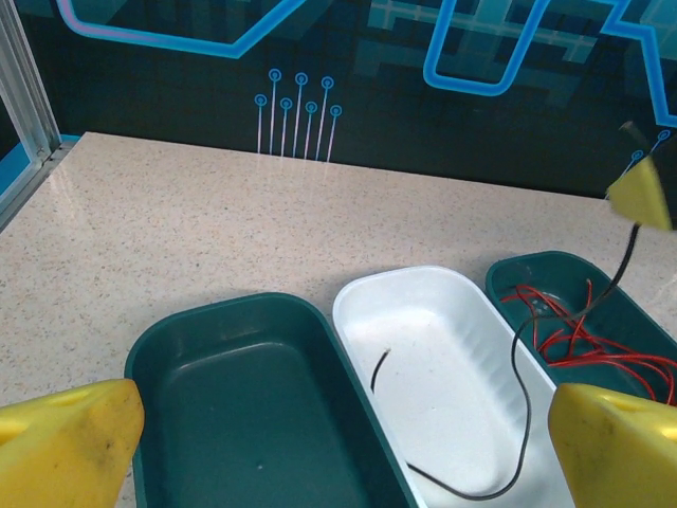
A string stretched from the point at (532,303) to the point at (637,107) would measure 36.6 centimeters.
Depth-wise, the point at (637,107) exceeds the point at (321,393) by 23.6 centimeters.
The point at (112,295) and the point at (497,448) are 40.4 centimeters apart.
Between the point at (52,43) and the point at (264,415), the greater distance from the camera belongs to the point at (52,43).
The point at (112,295) sits 42.3 centimeters from the camera.
The point at (497,448) sits 37.1 centimeters from the camera.
The picture puts the point at (532,303) at a depth of 50.5 centimeters.
The vector from the point at (321,393) to the point at (52,43) has a length of 56.1 centimeters.
